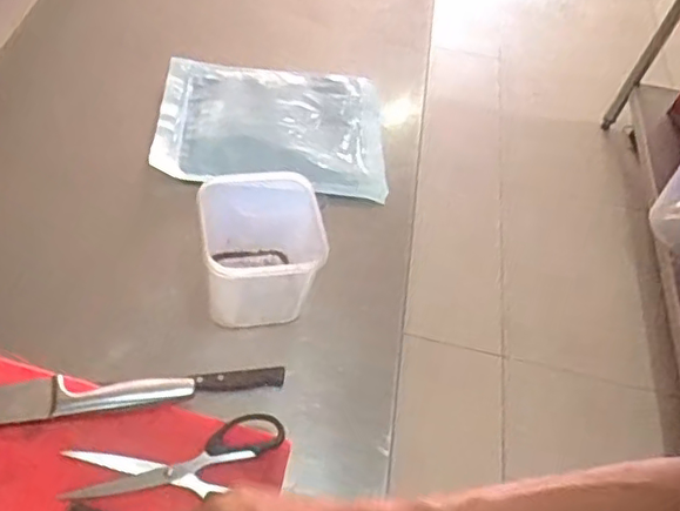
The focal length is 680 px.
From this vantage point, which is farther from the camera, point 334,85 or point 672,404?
point 672,404

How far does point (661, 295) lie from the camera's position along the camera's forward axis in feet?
5.76

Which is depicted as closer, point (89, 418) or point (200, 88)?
point (89, 418)

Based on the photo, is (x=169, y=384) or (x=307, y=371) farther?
(x=307, y=371)

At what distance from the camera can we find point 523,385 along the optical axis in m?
1.73

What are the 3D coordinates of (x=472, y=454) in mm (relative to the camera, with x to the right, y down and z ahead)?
(315, 481, 1758)

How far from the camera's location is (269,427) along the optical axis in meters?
0.63

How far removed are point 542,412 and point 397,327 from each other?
3.661 feet

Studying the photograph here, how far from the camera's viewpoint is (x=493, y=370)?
1724 millimetres

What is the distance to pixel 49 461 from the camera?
56.9 centimetres

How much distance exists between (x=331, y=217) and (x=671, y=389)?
125.3 cm

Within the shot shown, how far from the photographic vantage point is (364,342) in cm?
73.4

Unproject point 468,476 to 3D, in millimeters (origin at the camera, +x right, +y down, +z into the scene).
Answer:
(302, 532, 1751)

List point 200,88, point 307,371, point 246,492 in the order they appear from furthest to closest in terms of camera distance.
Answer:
point 200,88 → point 307,371 → point 246,492

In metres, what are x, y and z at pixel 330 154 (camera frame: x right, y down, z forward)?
(-0.013, -0.126, 0.847)

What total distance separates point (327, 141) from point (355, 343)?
0.880ft

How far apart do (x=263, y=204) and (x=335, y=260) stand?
4.00 inches

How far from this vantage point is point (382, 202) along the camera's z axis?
844 mm

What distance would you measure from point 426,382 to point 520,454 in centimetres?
28.1

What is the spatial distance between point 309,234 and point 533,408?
1.15 m

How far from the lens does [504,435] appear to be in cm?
175.7

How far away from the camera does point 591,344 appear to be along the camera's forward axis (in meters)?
1.71

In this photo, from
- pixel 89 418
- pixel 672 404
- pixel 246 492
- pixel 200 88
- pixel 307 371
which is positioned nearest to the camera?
pixel 246 492
